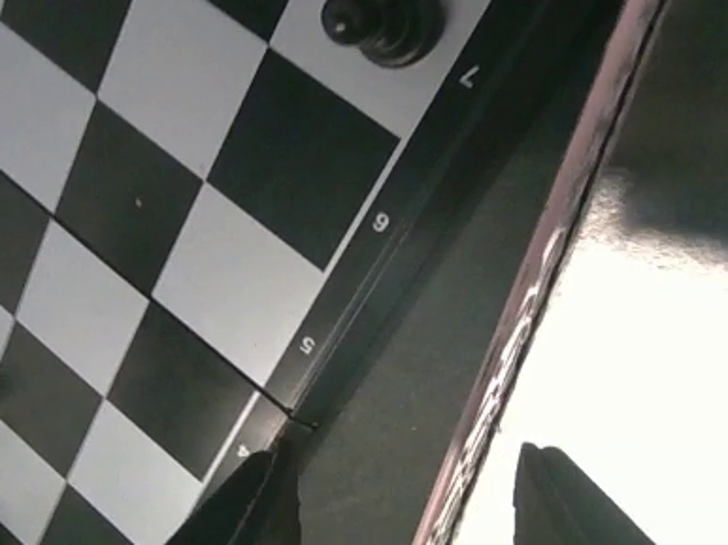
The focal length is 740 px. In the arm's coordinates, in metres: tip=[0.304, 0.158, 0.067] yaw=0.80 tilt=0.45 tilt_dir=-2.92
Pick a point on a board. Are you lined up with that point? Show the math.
Board: at (129, 170)
Where the gripper would land: (509, 342)
Gap right in the picture ≈ -0.079 m
Gap up in the picture ≈ 0.032 m
Picture right, in the arm's axes = (cos(yaw), sin(yaw)) = (cos(0.80), sin(0.80)) = (0.697, 0.717)
Picture up, in the arm's axes = (-sin(yaw), cos(yaw)) = (-0.717, 0.697)
Move = gap right * picture right + gap up * picture up = -0.079 * (0.697, 0.717) + 0.032 * (-0.717, 0.697) = (-0.078, -0.034) m
Target = tip + move = (0.304, 0.158) + (-0.078, -0.034) = (0.226, 0.124) m
Distance to move = sqrt((-0.078)^2 + (-0.034)^2) = 0.085 m
Lined up (within 0.02 m)? 0.085 >= 0.02, so no
